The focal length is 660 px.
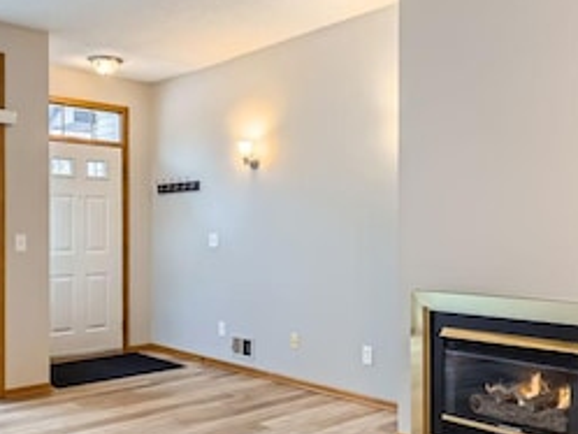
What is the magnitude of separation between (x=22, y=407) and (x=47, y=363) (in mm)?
515

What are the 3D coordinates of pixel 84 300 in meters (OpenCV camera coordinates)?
(-2.02, 0.83, 6.33)

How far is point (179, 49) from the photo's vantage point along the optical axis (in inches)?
223

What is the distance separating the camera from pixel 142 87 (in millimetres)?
6841

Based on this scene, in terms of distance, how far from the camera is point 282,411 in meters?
4.48

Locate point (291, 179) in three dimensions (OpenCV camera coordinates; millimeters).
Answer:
(1, -287, 5391)

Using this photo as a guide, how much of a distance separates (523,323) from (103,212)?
14.7ft

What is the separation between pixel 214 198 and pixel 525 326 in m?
3.49

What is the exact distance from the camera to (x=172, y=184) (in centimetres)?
659

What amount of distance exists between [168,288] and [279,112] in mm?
2253

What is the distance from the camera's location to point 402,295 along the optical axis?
387 centimetres

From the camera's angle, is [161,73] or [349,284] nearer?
[349,284]

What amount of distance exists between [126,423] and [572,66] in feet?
10.7

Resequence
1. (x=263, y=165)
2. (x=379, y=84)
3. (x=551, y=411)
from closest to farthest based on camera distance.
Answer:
(x=551, y=411) → (x=379, y=84) → (x=263, y=165)

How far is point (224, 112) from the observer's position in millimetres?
6049

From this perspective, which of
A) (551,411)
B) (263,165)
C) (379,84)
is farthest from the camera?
(263,165)

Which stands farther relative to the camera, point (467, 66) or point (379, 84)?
point (379, 84)

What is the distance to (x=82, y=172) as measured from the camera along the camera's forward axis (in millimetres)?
6357

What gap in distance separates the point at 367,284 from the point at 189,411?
5.10ft

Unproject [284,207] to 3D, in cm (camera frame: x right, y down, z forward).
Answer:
(-6, -6, 545)

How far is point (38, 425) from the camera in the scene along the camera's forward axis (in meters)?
4.06

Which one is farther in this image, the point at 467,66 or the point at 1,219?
the point at 1,219

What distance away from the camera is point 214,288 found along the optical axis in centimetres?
608
